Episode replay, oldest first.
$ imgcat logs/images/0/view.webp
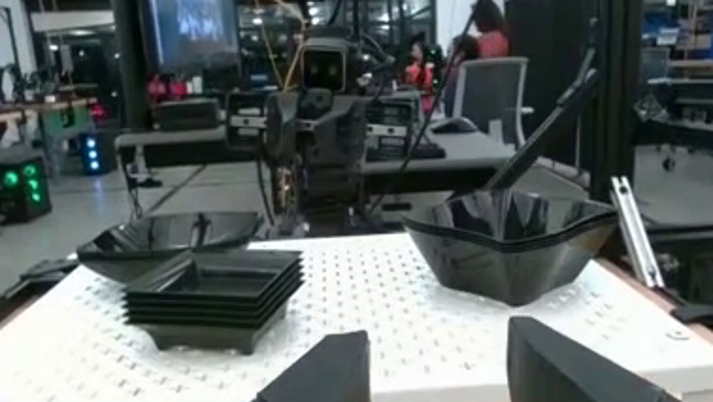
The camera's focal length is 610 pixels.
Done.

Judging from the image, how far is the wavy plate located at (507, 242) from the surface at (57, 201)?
I get 4.85 meters.
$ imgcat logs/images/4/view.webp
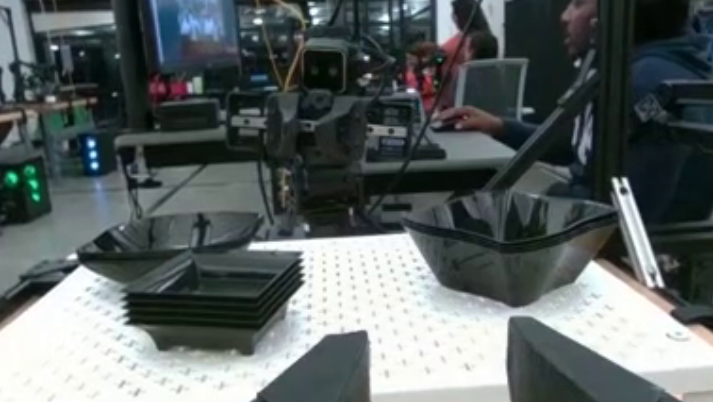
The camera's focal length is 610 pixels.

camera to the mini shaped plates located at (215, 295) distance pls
0.26 meters from the camera.
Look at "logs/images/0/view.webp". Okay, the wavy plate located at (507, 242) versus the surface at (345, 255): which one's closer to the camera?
The nearer one is the wavy plate located at (507, 242).
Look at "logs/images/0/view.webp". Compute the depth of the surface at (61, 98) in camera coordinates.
It's about 4.48 meters away.
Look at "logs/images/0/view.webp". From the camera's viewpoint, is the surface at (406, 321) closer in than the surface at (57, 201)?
Yes
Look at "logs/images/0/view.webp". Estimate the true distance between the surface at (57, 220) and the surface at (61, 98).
Just about 0.99 meters.
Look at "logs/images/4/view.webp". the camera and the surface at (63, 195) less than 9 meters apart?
Yes
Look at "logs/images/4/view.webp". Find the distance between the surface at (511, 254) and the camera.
It's 0.29 meters away.
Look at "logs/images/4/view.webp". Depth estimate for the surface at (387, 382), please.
Close to 0.24 meters.
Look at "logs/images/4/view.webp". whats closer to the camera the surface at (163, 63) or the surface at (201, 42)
Looks like the surface at (163, 63).
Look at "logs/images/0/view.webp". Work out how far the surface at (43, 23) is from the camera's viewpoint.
I'd estimate 4.50 meters.
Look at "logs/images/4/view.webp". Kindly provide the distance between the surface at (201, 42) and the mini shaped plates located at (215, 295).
approx 1.17 meters
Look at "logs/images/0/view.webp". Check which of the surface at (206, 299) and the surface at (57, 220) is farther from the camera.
The surface at (57, 220), by depth.
